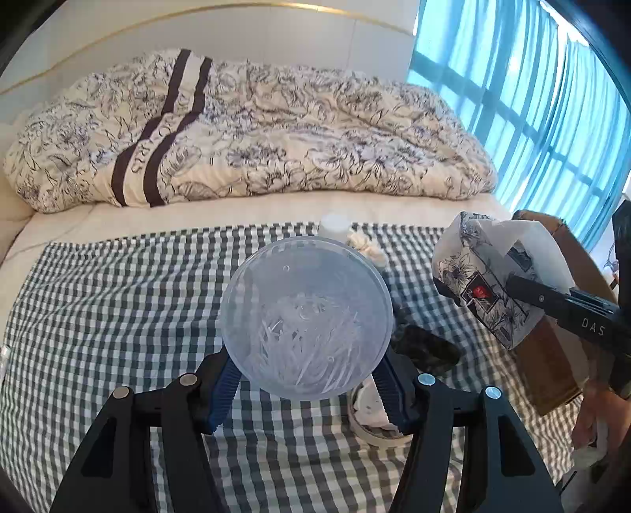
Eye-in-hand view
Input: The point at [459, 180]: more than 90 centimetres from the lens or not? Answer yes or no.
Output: no
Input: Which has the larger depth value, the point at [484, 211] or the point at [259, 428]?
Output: the point at [484, 211]
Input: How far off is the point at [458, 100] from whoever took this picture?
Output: 101.1 centimetres
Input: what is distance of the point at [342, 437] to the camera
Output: 18.5 centimetres
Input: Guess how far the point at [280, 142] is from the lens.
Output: 45.3 centimetres
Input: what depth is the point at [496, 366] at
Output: 23.6 centimetres
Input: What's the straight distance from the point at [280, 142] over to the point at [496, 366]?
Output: 54.9 centimetres
